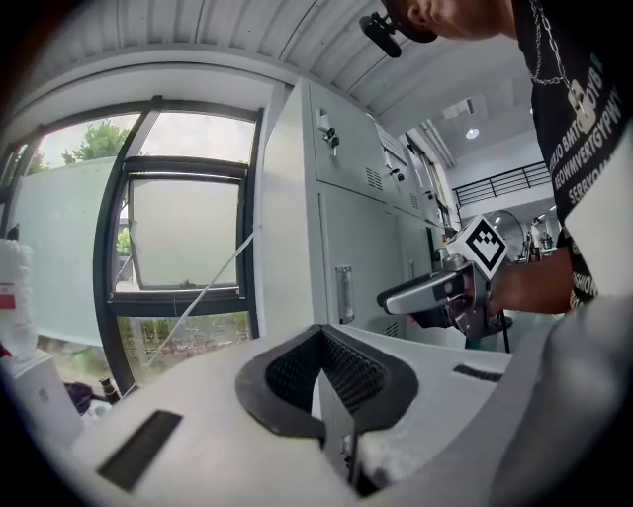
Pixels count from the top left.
Prompt: The spot at pixel (261,146) is how far from the camera (cm)? Reply in plain English.
Response: I'd say 89.7 cm.

Prompt: Camera-to-spot at pixel (379,244) range (cm)? Reply in plain English.
Response: 36.8 cm or so.

Prompt: Which would the camera see as farther away: the spot at pixel (272,217) or the spot at pixel (295,257)? Reply in plain English.
Response: The spot at pixel (272,217), I'd say.

Prompt: What's the 3D distance the spot at pixel (429,215) to the spot at pixel (379,244) (cm)? Reply in plain English.
Response: Estimated: 52.0 cm.

Prompt: Depth of the spot at pixel (213,225) from the viewer (cm)? Reply in plain English.
Response: It's roughly 85.6 cm from the lens.

Prompt: How far is the spot at pixel (429,215) from where the picture was taken (cm)? Reply in plain English.
Response: Roughly 64.1 cm from the viewpoint.

Prompt: Tell me the distance from the viewpoint to the spot at pixel (192,345). Use cm. Reply in plain English.
Response: It's about 68.4 cm away.

